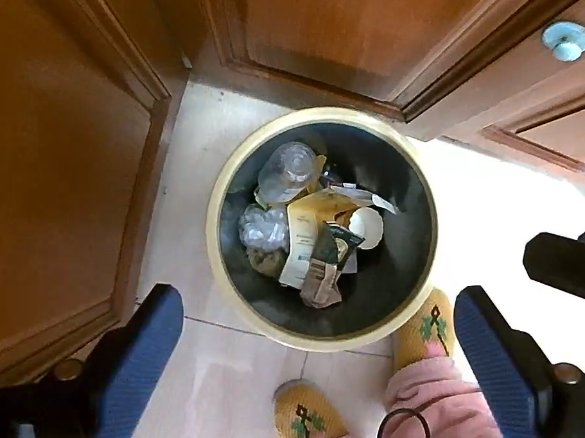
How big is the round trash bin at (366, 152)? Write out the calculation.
True span ~ 22.9 cm
Edge pixels: (295, 112), (347, 348)
Apparent span = sqrt((347 - 295)**2 + (348 - 112)**2) = 242 px
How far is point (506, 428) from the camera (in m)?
0.073
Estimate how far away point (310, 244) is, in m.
0.506
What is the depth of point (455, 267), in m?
0.600
